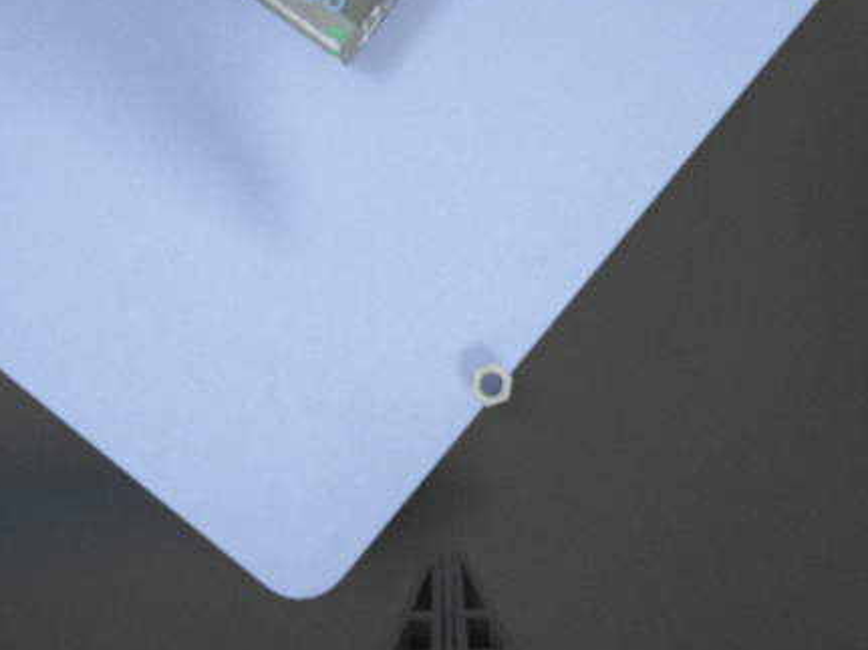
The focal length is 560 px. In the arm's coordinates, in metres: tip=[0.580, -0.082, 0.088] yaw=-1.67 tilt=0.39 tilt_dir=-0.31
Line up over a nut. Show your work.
Nut: at (502, 385)
Going straight down, the gripper lands at: (423, 495)
Gap right in the image ≈ 0.028 m
Gap up in the image ≈ 0.037 m
Image right, in the arm's axes = (cos(yaw), sin(yaw)) = (cos(-1.67), sin(-1.67)) = (-0.099, -0.995)
Image up, in the arm's axes = (-sin(yaw), cos(yaw)) = (0.995, -0.099)
Move = gap right × image right + gap up × image up = 0.028 × (-0.099, -0.995) + 0.037 × (0.995, -0.099) = (0.034, -0.032) m
Goal = tip + move = (0.580, -0.082) + (0.034, -0.032) = (0.614, -0.114) m
Distance to move = √(0.034² + (-0.032)²) = 0.047 m
Already lined up (within 0.02 m)? 0.047 ≥ 0.02, so no
